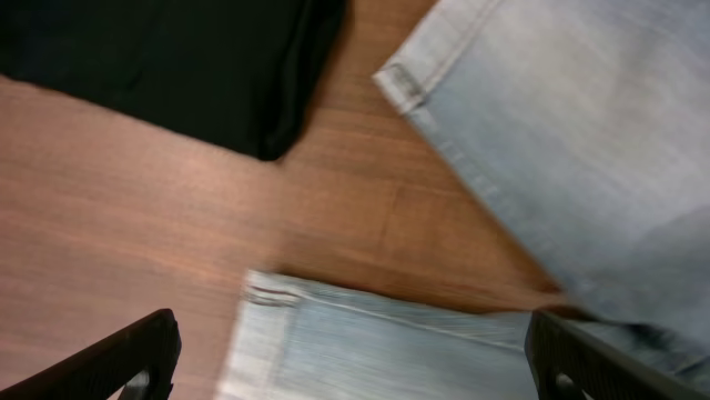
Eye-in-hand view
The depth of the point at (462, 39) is 260 mm.
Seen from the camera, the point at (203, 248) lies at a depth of 262 mm.
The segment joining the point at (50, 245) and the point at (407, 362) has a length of 277 mm.
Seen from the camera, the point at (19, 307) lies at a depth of 265 mm.
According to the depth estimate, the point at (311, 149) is 262 mm from the camera.
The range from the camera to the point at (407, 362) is 256 mm.
